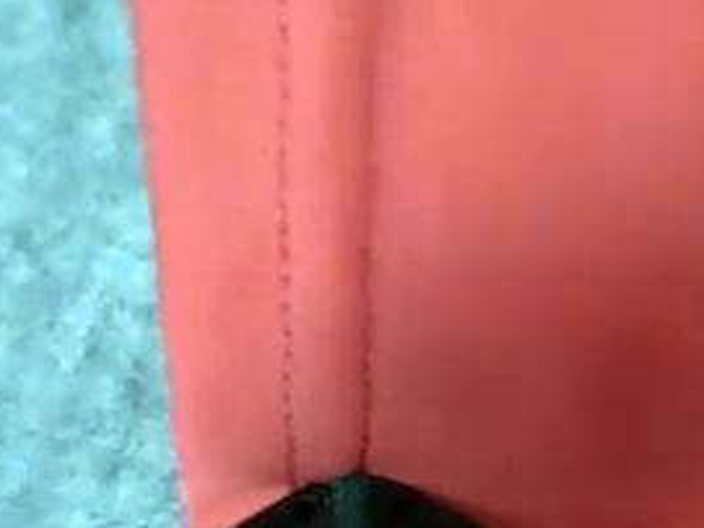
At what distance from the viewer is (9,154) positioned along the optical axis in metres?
0.11

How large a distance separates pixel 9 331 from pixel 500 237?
0.05 metres

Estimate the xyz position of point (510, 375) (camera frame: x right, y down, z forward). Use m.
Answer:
(0.016, 0.011, 0.116)

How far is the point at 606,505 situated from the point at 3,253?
6.5 centimetres

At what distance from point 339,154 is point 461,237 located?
0.01 meters

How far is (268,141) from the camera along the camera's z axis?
0.345 feet

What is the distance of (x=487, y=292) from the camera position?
11.2 cm

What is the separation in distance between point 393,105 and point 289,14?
0.01 meters

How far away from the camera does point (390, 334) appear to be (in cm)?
11.4

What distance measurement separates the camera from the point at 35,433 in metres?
0.12

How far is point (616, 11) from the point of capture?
0.10m

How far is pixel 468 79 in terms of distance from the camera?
0.340ft

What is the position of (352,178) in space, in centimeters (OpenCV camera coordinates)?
(0.0, -0.8, 10.7)

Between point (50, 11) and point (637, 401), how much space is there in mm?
66

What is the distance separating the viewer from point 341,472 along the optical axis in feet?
0.40

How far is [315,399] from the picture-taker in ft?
0.38

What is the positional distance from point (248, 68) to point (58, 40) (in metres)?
0.02

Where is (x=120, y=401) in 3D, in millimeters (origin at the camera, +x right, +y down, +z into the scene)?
(-23, 14, 118)
